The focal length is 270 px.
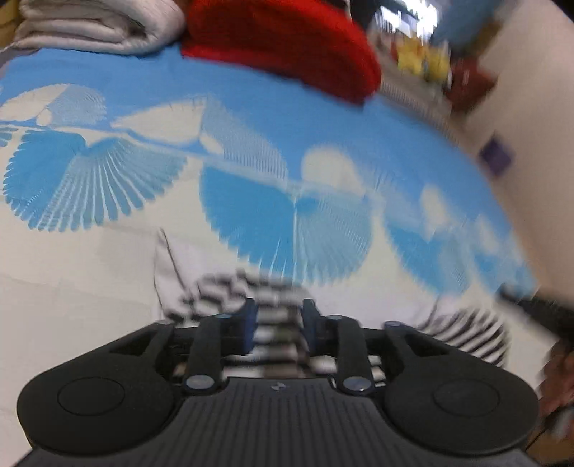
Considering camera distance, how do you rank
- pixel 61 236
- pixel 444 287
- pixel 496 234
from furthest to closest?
pixel 496 234, pixel 444 287, pixel 61 236

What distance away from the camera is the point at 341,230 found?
0.380 meters

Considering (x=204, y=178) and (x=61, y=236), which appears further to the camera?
(x=204, y=178)

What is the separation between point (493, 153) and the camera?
113.4 centimetres

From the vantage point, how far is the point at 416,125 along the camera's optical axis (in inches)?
36.55

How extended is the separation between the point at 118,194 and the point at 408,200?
0.526 m

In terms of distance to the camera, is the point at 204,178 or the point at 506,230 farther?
the point at 506,230

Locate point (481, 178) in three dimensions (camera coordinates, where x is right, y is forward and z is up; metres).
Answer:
(0.972, 1.002, 0.298)

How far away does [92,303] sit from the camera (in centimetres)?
19.0

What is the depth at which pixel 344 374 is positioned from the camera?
62mm

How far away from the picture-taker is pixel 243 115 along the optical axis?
0.450m

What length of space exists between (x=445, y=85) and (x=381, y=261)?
1.504 m

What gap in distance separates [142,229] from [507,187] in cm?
180.9

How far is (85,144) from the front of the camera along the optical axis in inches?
10.53

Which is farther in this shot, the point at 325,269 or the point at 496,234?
the point at 496,234

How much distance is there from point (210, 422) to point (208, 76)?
0.622m

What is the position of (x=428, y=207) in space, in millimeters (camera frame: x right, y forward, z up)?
(342, 551, 75)

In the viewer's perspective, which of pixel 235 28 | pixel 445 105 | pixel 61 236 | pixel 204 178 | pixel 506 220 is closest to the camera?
pixel 61 236

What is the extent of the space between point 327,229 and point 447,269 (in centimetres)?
28.2

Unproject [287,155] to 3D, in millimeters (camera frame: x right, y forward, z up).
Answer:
(10, 430, 141)

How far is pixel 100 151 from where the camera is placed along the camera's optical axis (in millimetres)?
272

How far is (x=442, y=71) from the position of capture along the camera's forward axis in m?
1.075

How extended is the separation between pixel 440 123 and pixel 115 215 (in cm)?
166.7
